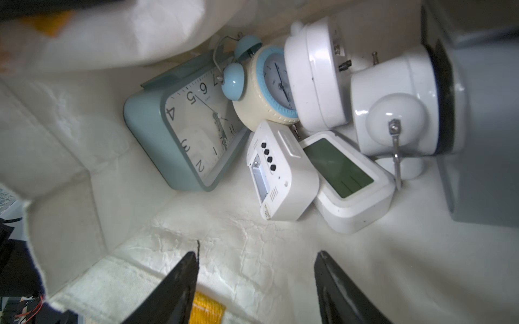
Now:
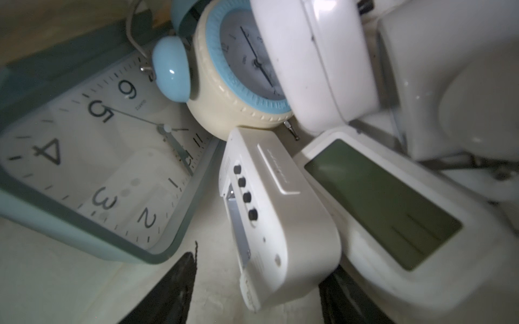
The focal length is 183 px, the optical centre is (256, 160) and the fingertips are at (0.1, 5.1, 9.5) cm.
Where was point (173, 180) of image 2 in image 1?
[215, 149]
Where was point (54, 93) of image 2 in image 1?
[182, 84]
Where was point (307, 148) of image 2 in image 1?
[305, 139]
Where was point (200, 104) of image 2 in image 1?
[242, 103]
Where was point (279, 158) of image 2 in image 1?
[290, 139]
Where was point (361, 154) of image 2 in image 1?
[335, 147]
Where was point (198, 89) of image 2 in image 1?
[244, 94]
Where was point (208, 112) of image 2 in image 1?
[247, 109]
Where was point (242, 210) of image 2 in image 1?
[265, 167]
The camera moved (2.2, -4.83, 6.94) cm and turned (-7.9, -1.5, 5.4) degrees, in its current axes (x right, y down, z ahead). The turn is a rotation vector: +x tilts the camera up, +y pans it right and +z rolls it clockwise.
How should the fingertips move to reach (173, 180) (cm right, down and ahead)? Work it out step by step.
Same point in image 1: (215, 149)
Lens distortion: small
With the camera's turn undone = (215, 149) rotated by (7.9, 1.5, -5.4) degrees = (217, 127)
Shift in y = 127 - 180 = -53 px
Pixels from centre = 127 - 160 = -33 px
Depth = (focal length * move down - pixels from centre * move ahead) / shift = (183 * (-4.83) - (-33) * 6.94) / (-53) = (-883.89 - (-229.02)) / (-53) = -654.87 / (-53) = 12.4 cm
Right of the camera = (x - centre x) * depth / focal length = (173 - 256) * 12.4 / 183 = -5.6 cm
Down from the camera = (y - centre y) * depth / focal length = (180 - 160) * 12.4 / 183 = 1.4 cm
Offset = (right, down, depth) - fingertips = (-5.6, 1.4, 12.4) - (0.1, 5.1, 9.5) = (-5.7, -3.7, 2.9) cm
Is that point where the fingertips would close? no
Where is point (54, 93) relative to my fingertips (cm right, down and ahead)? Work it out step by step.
Same point in image 1: (182, 84)
Lens distortion: small
With the camera's turn undone = (182, 84) rotated by (7.9, 1.5, -5.4) degrees = (174, 61)
Shift in x = 174 - 54 = 120 px
Pixels from centre = 174 - 256 = -82 px
Depth = (focal length * move right - pixels from centre * move ahead) / shift = (183 * 2.2 - (-82) * 6.94) / 120 = (402.6 - (-569.08)) / 120 = 971.68 / 120 = 8.1 cm
Right of the camera ≈ -9.0 cm
Down from the camera ≈ -2.8 cm
Offset = (right, down, depth) - fingertips = (-9.0, -2.8, 8.1) - (0.1, 5.1, 9.5) = (-9.1, -7.9, -1.4) cm
Is that point where the fingertips would close? no
